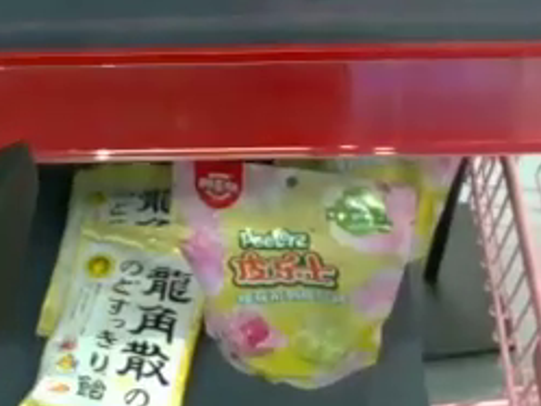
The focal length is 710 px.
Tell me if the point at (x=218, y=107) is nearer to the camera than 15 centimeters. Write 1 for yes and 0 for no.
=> 0
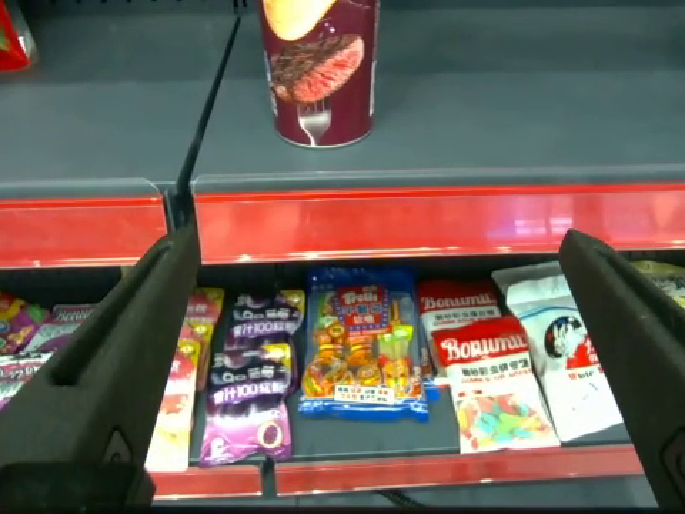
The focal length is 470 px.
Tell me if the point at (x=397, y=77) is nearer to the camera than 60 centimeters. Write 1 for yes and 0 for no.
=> 1
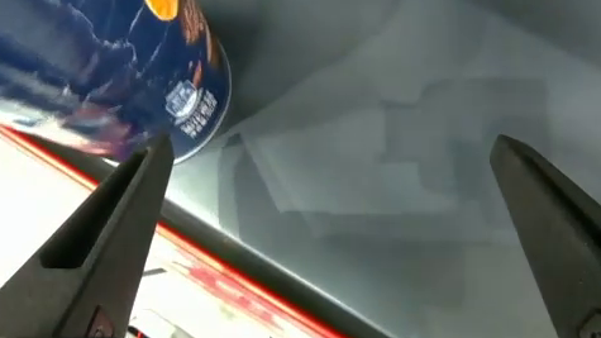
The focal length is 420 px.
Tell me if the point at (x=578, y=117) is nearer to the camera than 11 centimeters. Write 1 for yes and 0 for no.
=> 0
